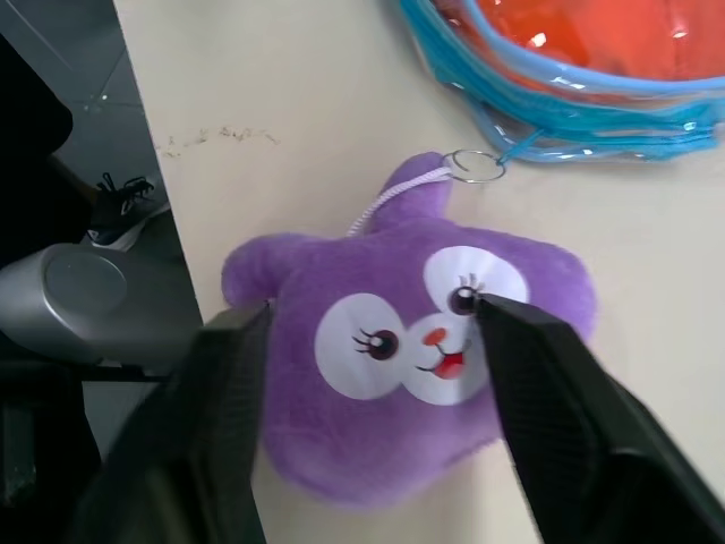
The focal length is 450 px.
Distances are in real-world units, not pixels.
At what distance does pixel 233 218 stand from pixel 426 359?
10.7 centimetres

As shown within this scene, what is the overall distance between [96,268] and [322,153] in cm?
23.1

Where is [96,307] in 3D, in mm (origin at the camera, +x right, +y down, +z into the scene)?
(-181, 27, 312)

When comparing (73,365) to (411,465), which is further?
(73,365)

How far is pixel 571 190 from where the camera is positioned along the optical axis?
0.167 meters

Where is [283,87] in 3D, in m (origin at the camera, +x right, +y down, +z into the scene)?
(-0.031, -0.082, 0.199)

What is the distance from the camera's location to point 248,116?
0.644 feet

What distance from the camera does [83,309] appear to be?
305 millimetres

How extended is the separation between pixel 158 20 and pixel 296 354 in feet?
0.682

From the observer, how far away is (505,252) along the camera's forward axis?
4.40 inches

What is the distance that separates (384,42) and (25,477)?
0.923ft

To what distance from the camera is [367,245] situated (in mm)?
115

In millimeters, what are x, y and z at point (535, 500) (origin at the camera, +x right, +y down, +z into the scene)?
(31, 39, 75)

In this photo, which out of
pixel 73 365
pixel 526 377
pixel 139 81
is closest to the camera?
pixel 526 377

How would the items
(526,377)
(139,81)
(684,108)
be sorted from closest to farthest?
(526,377)
(684,108)
(139,81)

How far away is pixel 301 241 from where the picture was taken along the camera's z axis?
12.7cm

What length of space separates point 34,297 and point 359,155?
9.91 inches

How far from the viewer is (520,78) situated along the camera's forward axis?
14.5 cm

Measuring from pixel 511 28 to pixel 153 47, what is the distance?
167mm

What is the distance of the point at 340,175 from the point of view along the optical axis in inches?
6.94

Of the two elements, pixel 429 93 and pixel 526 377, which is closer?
pixel 526 377

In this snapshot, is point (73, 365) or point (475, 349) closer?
point (475, 349)

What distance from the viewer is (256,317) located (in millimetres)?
95
